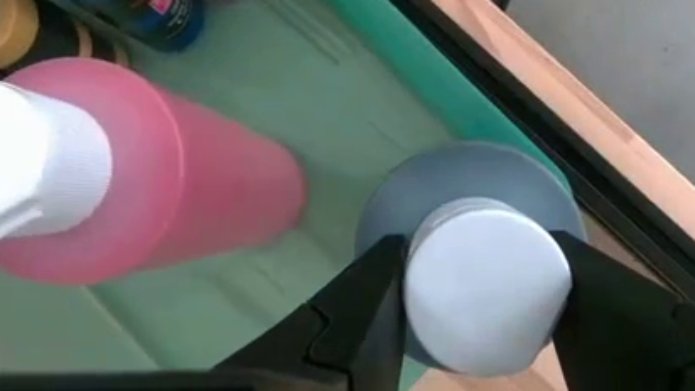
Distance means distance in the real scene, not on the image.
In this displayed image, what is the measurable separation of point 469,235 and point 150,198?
0.068m

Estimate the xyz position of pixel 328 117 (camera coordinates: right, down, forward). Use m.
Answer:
(-0.008, -0.036, 0.253)

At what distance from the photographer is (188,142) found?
5.02 inches

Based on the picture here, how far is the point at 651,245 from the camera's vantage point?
0.222 metres

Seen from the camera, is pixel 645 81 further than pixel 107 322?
Yes

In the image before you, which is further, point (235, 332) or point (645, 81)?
point (645, 81)

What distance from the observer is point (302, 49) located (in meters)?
0.254

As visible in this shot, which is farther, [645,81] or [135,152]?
[645,81]

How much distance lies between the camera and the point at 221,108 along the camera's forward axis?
0.851 ft

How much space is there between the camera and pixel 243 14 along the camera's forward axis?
0.258m

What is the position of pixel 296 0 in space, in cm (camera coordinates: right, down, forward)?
(-2.3, -9.0, 25.4)

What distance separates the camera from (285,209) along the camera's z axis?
0.746 ft

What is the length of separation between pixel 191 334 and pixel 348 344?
8.33 inches

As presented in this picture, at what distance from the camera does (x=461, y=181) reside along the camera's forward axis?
0.349 ft

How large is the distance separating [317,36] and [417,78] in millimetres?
53

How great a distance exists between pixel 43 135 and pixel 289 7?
0.179m

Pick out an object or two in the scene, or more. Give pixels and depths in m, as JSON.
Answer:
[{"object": "pink bottle", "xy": [135, 184], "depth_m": 0.116}]

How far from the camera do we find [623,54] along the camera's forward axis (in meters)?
1.026
